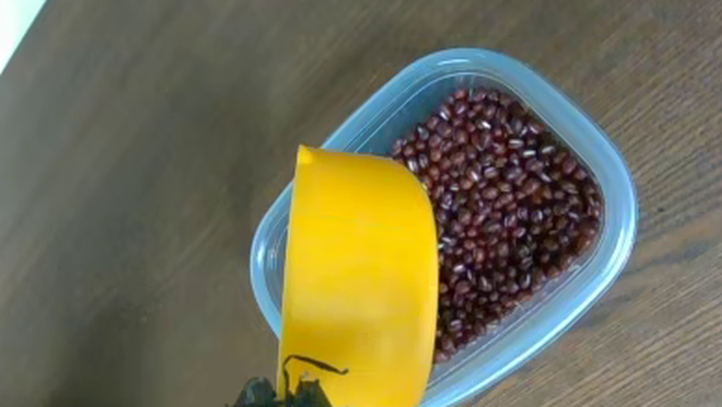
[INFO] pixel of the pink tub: Pink tub not found
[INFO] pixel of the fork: Fork not found
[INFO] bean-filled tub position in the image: (x=600, y=257)
